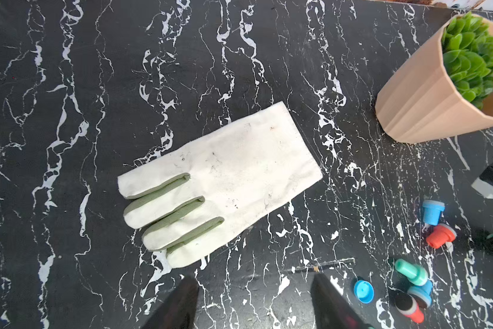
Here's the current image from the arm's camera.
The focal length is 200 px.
Prompt: In this wrist-cam shot, is the beige pot at x=421, y=108 on the left or the right side of the fingers? Reply in plain English.
Response: Right, as far as I can tell.

Prompt: What left-right and up-down translation of the end effector aligns it with the green succulent at x=471, y=61, leaving depth alone? Reply in plain English.
Response: Move 25.0 cm to the right and 9.2 cm up to align with the green succulent at x=471, y=61.

Prompt: How much approach distance remains between the fingertips and the white glove at x=240, y=171? Reply in plain English.
Response: 18.6 cm or so.

Prompt: I want to point straight at the beige pot at x=421, y=108. In my camera view, up or down? Reply in plain English.
Response: Move the hand up.

